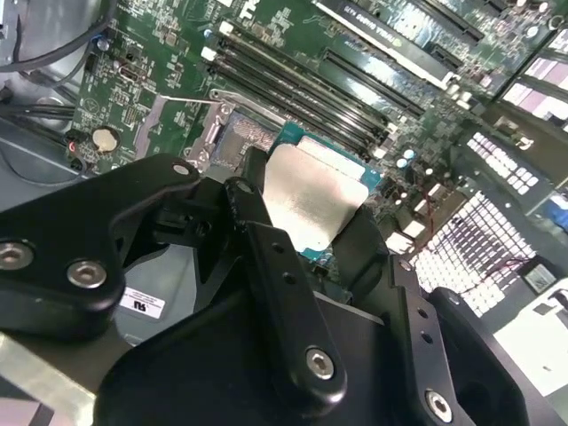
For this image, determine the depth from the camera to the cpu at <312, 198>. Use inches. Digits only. 5.6
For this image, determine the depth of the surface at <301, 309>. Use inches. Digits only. 2.8
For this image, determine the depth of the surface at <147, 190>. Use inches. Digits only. 3.5
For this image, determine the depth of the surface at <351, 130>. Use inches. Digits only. 11.3
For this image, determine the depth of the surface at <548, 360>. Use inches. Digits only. 18.3
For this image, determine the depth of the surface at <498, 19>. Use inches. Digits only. 9.5
